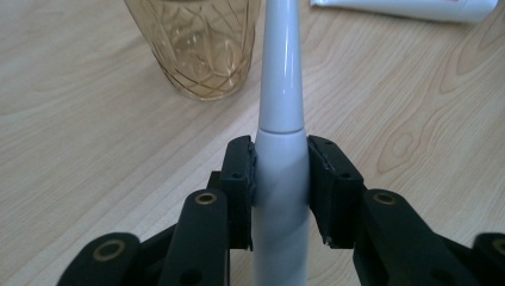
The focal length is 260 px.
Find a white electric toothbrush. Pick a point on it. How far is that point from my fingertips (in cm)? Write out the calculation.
Where the fingertips would meet: at (275, 147), depth: about 11.2 cm
White electric toothbrush: at (281, 196), depth: about 9.2 cm
Ahead = object depth - fingertip depth = 9.2 - 11.2 = -2.0 cm
Right of the fingertips: about 0.0 cm
Down from the fingertips: about 1.7 cm
Distance = sqrt(ahead^2 + right^2 + down^2) = sqrt((-2.0)^2 + 0.0^2 + 1.7^2) = 2.6 cm
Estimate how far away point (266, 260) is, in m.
0.100
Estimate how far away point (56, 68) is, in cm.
20.5
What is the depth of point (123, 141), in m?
0.191
